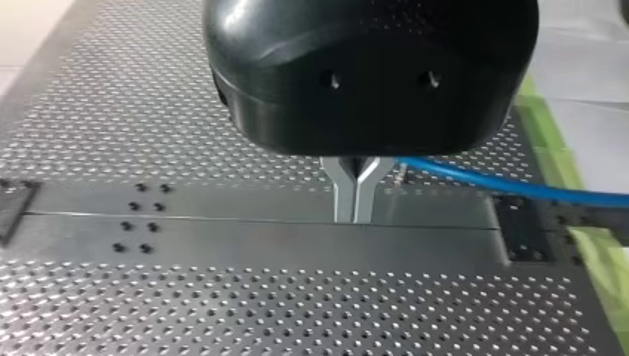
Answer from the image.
Looking through the camera, the surface at x=175, y=34 is about 80 centimeters away.
The distance separating the surface at x=279, y=239 and the surface at x=319, y=246 is roughly 5 centimeters.
Between the surface at x=187, y=48 and the surface at x=279, y=239, the one that lies farther from the camera is the surface at x=187, y=48.
The range from the camera to the surface at x=131, y=183 is 58 centimeters.
The actual distance between the surface at x=187, y=48 and the surface at x=192, y=229 is close to 39 centimeters.
Of the surface at x=5, y=95 and the surface at x=192, y=229, the one farther from the camera is the surface at x=5, y=95.
